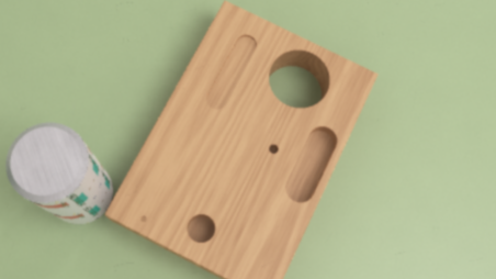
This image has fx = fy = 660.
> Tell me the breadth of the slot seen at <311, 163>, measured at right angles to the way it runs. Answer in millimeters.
23 mm
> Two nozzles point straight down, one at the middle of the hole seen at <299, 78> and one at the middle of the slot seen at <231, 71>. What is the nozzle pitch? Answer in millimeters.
56 mm
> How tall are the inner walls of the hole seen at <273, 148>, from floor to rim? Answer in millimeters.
11 mm
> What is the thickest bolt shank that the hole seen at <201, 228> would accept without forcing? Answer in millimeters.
22 mm
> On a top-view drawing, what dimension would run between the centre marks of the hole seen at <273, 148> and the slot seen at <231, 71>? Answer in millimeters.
74 mm
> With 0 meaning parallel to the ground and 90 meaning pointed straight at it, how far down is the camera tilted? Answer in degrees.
76 deg
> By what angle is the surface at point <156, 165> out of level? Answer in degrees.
0 deg
